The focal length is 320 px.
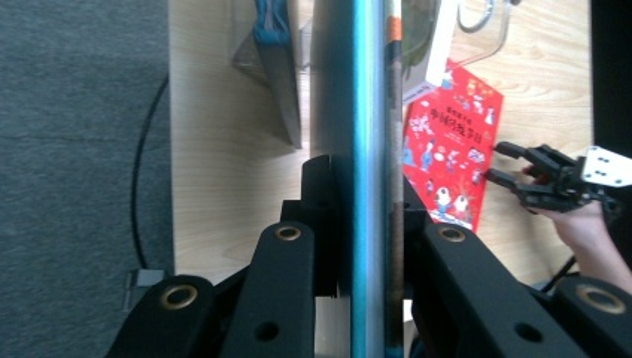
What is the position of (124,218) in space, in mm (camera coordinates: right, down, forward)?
(-509, 105, 856)

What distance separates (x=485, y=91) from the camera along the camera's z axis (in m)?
0.51

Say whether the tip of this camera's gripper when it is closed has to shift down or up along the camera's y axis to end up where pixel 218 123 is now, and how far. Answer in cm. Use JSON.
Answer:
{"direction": "up", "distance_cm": 6.0}

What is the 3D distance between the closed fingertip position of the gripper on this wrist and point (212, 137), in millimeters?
253

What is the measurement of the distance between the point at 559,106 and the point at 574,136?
0.250 ft

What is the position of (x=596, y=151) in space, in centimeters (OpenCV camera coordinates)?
(36.4, -3.6, 41.5)

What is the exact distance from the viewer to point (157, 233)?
889mm

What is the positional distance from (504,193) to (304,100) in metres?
0.39

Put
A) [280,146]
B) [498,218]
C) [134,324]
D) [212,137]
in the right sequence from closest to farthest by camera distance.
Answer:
[134,324]
[212,137]
[280,146]
[498,218]

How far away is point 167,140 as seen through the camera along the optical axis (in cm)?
90.2

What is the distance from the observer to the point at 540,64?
592 mm

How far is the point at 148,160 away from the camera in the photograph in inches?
34.68

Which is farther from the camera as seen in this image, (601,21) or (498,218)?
(601,21)

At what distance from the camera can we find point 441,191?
461 millimetres

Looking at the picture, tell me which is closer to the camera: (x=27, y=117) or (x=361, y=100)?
(x=361, y=100)

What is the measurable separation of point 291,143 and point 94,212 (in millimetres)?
718

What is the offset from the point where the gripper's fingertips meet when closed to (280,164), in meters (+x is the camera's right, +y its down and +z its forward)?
(-0.049, -0.018, 0.254)

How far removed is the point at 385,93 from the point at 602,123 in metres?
0.90

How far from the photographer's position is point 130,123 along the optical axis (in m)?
0.86

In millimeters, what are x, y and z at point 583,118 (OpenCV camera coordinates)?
(548, -124, 657)

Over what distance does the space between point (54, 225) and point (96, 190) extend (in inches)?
4.82

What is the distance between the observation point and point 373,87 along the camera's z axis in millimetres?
69

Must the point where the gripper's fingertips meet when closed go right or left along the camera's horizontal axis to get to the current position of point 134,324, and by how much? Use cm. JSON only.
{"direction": "left", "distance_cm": 3.9}

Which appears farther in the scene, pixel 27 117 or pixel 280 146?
pixel 27 117

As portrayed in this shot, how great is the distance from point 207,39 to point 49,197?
73.1 centimetres

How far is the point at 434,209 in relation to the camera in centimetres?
45.4

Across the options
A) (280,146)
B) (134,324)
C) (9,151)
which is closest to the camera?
(134,324)
